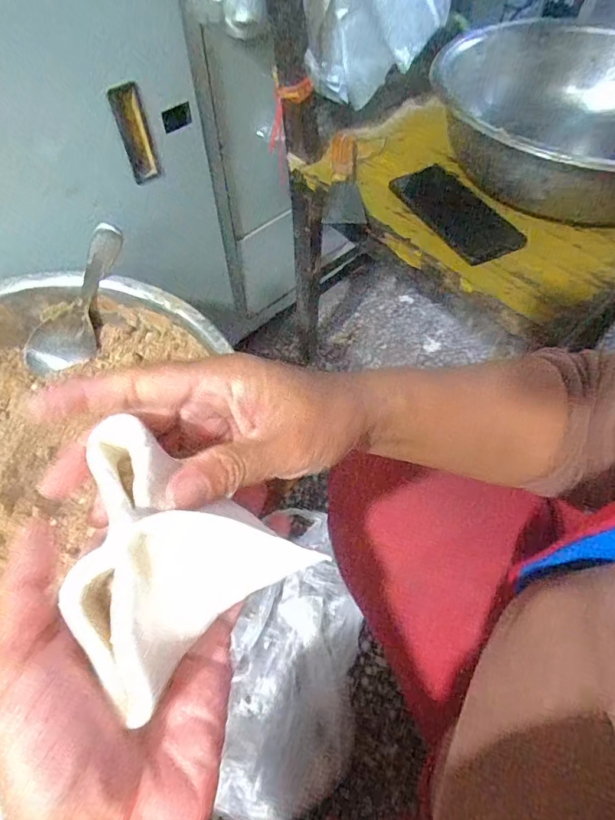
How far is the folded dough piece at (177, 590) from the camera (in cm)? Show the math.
Opposite edges: (127, 728), (319, 553)
True size across the view ~ 10.8 cm
Size in the image = sqrt((319 - 127)**2 + (728 - 553)**2) = 260 px
Focal length ~ 470 px
Distance from the camera = focal length * true size / size in the image = 470 * 10.8 / 260 = 19.5 cm
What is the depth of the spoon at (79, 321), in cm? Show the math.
Opposite edges: (122, 233), (36, 374)
True size across the view ~ 18.0 cm
Size in the image = sqrt((122 - 36)**2 + (374 - 233)**2) = 165 px
Distance from the camera = focal length * true size / size in the image = 470 * 18.0 / 165 = 51.3 cm
